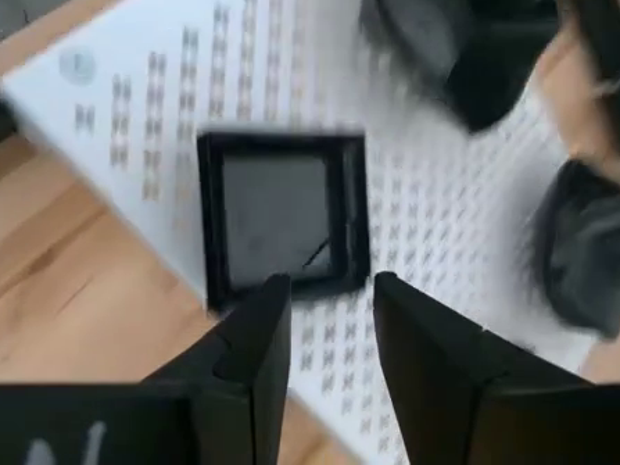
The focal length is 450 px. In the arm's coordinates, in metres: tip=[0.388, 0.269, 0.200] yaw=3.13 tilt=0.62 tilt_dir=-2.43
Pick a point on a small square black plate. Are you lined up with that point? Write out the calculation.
Small square black plate: at (280, 215)
Where the gripper would land if lowered vertically: (162, 264)
Offset right in the image ≈ 0.010 m
Offset up in the image ≈ 0.023 m
Image right, in the arm's axes = (cos(yaw), sin(yaw)) = (cos(3.13), sin(3.13)) = (-1.000, 0.012)
Image up, in the arm's axes = (-sin(yaw), cos(yaw)) = (-0.012, -1.000)
Move = offset right · image right + offset up · image up = 0.010 · (-1.000, 0.012) + 0.023 · (-0.012, -1.000) = (-0.010, -0.023) m
Goal = tip + move = (0.388, 0.269) + (-0.010, -0.023) = (0.378, 0.246) m
Length of the move = √((-0.010)² + (-0.023)²) = 0.025 m
Lined up (within 0.02 m)? 0.025 ≥ 0.02, so no
